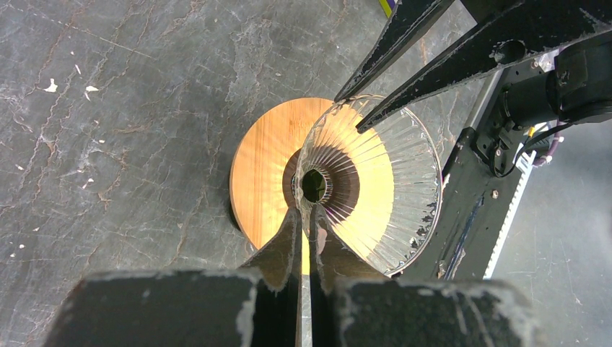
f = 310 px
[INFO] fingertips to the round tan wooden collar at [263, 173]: 5.8 centimeters
